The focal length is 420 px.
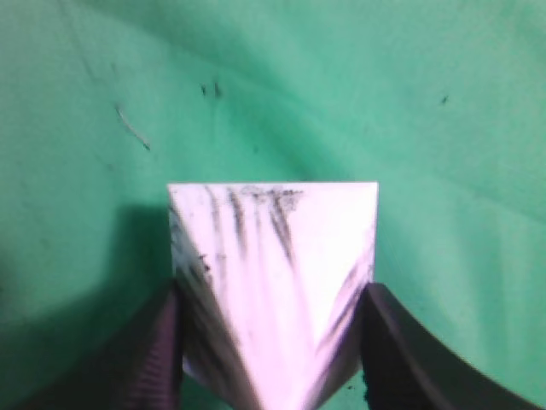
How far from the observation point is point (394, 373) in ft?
0.279

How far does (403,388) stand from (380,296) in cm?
2.7

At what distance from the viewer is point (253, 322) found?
10.1 cm

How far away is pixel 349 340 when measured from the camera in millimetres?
109

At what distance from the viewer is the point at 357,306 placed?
111 mm

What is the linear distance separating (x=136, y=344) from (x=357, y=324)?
5.6cm

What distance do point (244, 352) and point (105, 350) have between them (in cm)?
3.2

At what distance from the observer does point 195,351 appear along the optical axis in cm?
10.6

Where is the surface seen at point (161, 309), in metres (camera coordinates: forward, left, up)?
(0.097, 0.026, -0.028)

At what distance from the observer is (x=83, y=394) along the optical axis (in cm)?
6.7

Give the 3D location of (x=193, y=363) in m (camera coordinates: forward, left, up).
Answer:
(0.108, 0.021, -0.045)

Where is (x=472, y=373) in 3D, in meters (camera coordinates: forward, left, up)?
(0.074, -0.034, -0.032)

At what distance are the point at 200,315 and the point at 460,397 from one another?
0.197 ft

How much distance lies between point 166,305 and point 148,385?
0.071 feet

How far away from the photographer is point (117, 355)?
0.260 feet

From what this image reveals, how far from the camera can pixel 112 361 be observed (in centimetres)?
7.7

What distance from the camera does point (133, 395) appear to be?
70 mm
